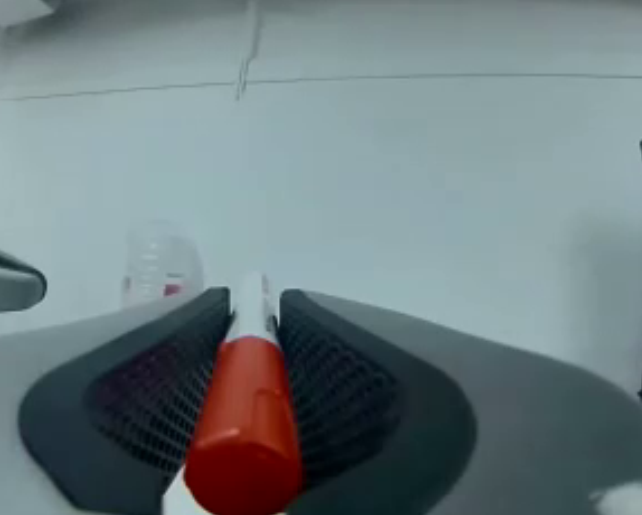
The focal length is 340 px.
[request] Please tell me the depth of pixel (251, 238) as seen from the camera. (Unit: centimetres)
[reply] The picture puts pixel (251, 238) at a depth of 145 centimetres.
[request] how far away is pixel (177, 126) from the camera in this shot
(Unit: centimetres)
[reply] Pixel (177, 126) is at a depth of 154 centimetres.
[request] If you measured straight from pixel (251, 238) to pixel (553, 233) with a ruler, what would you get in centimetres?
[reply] A string stretched from pixel (251, 238) to pixel (553, 233) would measure 121 centimetres.
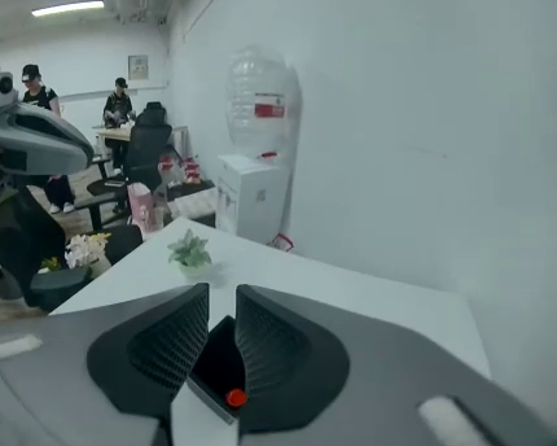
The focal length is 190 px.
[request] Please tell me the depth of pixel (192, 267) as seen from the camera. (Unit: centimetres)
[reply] The picture puts pixel (192, 267) at a depth of 38 centimetres.
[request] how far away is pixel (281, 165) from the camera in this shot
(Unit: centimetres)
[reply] Pixel (281, 165) is at a depth of 91 centimetres.
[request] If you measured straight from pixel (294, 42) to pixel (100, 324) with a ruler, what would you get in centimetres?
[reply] A string stretched from pixel (294, 42) to pixel (100, 324) would measure 105 centimetres.
